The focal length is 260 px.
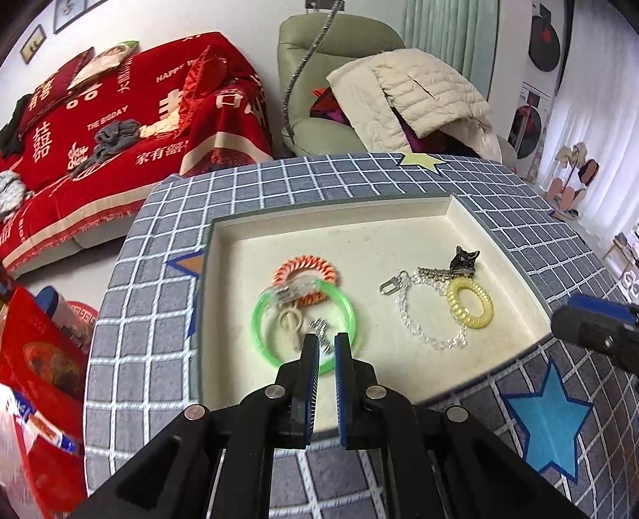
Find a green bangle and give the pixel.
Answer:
(351, 319)

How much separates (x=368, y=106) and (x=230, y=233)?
617 mm

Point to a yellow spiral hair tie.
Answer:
(471, 302)

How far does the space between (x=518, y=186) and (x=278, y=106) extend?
1.449 meters

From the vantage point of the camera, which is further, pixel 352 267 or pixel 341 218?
pixel 341 218

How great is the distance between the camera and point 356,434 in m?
0.063

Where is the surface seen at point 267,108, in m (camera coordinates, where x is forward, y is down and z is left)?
(1.411, -0.945, 0.330)

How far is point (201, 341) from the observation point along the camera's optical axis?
6.26 inches

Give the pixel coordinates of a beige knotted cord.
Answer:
(290,323)

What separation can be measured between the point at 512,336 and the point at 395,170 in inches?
12.55

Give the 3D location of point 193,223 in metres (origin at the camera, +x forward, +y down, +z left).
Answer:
(0.306, -0.048, 0.163)

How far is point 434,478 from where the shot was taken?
4.0 centimetres

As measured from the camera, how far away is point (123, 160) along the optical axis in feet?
2.565

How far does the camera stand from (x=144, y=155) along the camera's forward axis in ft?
2.609

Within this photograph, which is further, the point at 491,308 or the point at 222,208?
the point at 222,208

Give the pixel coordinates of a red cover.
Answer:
[115, 125]

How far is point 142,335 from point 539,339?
0.373 m

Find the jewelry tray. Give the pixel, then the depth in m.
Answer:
(368, 231), 0.286 m

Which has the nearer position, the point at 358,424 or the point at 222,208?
the point at 358,424

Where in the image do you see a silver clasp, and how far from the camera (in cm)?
(391,287), 23.0 cm

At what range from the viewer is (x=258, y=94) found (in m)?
1.190

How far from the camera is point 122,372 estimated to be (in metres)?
0.163

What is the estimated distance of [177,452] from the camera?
0.163 feet
